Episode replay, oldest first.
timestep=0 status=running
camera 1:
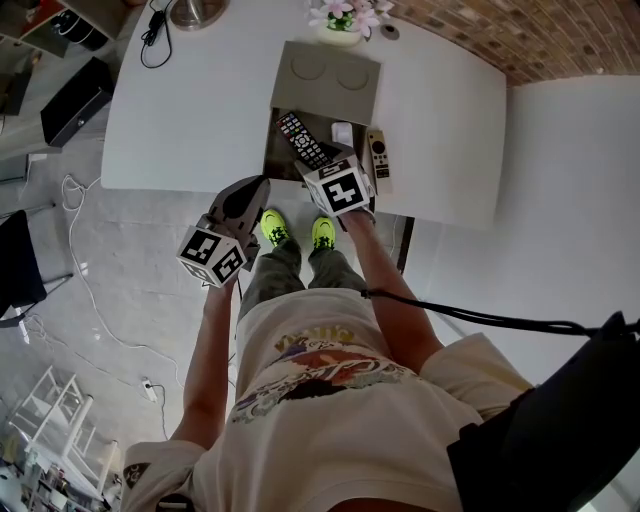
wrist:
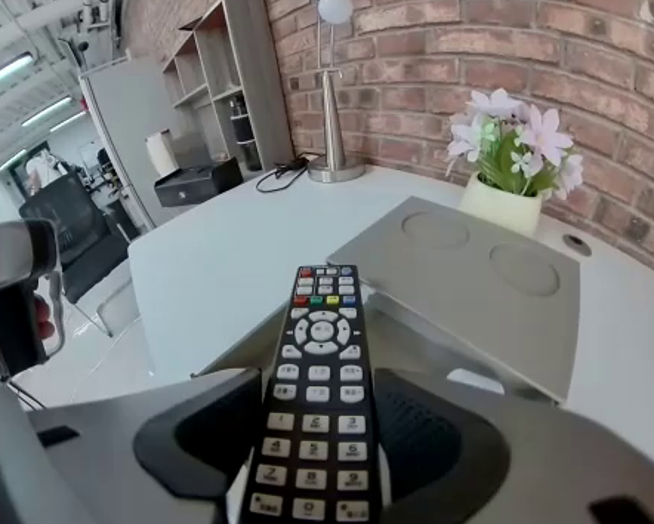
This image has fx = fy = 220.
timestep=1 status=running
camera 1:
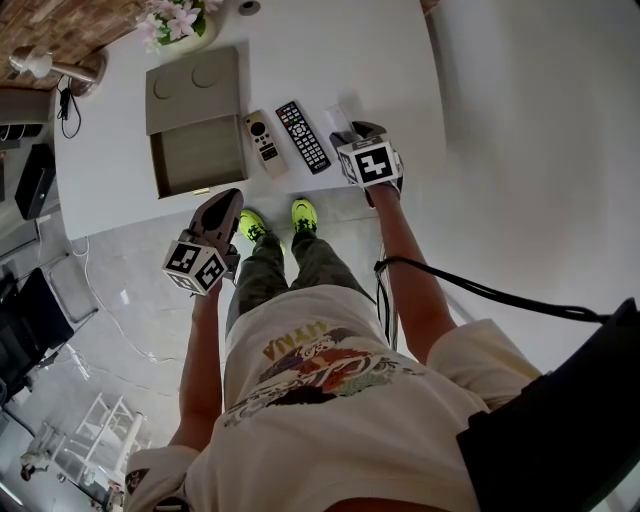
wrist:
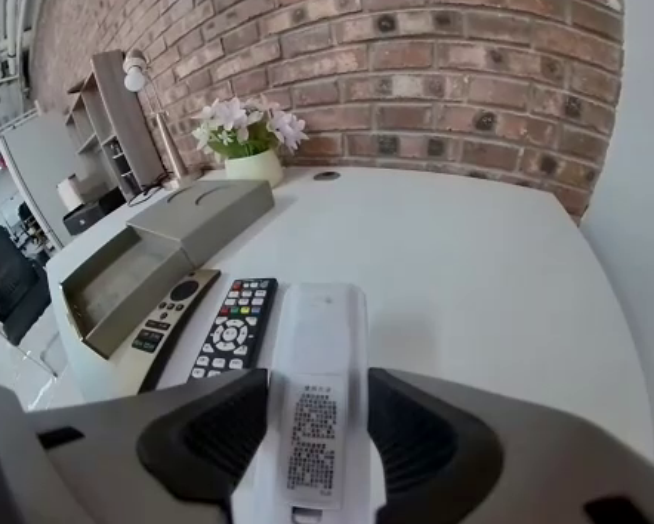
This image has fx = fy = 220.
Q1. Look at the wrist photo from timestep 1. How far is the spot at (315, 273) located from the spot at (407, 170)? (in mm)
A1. 350

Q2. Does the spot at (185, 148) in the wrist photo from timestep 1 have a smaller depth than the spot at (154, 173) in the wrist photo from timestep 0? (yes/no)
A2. yes

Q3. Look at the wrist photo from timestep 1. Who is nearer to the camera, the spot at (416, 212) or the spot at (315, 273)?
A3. spot at (315, 273)

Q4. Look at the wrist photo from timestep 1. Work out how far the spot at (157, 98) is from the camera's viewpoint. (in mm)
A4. 585

